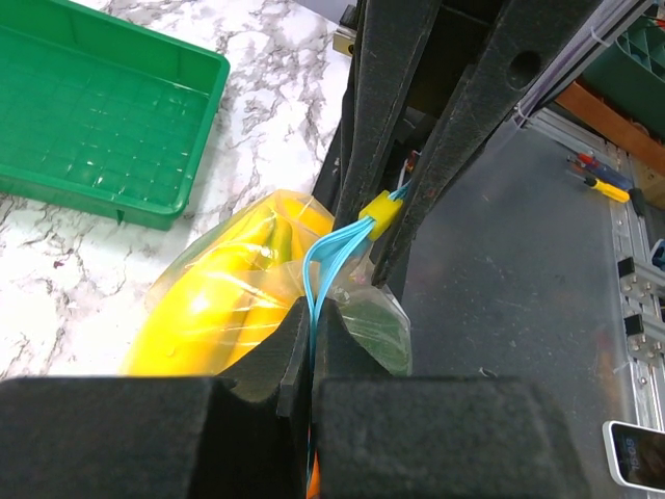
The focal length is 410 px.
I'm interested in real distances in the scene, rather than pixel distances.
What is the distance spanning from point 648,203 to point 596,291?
32.5 cm

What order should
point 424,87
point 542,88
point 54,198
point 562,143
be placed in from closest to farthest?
point 424,87 → point 54,198 → point 542,88 → point 562,143

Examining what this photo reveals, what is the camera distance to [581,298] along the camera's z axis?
63.6cm

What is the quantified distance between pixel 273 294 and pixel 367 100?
0.088 m

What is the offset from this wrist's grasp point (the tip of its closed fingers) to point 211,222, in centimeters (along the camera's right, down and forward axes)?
(-13.9, -5.6, 32.6)

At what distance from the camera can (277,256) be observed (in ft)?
0.619

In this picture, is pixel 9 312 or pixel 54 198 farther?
pixel 54 198

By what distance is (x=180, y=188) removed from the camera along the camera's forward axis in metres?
0.412

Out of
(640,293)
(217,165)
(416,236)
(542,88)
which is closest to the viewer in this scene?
(217,165)

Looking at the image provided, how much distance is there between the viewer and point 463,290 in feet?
1.838

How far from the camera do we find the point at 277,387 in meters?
0.072

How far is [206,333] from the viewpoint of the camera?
168mm

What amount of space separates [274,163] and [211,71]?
14.0cm

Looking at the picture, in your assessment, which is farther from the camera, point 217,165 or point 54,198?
point 217,165

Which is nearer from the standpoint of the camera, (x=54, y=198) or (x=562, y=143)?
(x=54, y=198)

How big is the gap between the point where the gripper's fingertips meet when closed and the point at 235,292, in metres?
0.044

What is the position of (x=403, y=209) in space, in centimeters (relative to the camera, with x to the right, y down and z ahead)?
(2.2, -1.5, 13.3)

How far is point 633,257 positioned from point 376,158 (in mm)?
748

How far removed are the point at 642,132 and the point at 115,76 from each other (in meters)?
0.995

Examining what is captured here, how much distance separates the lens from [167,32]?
0.580 m

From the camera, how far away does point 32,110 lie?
45.5cm

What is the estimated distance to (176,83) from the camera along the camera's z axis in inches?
21.26

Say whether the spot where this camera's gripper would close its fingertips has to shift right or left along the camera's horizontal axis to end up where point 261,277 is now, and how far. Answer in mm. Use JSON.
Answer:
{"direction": "left", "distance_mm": 26}

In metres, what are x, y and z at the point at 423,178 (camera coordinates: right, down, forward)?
(0.027, -0.024, 0.127)

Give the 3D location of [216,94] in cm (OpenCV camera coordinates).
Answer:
(-14.2, -19.1, 48.3)

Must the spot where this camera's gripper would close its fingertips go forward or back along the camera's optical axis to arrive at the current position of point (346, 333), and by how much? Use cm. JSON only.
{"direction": "back", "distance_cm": 4.2}

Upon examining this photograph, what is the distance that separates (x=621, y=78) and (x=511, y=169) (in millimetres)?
348
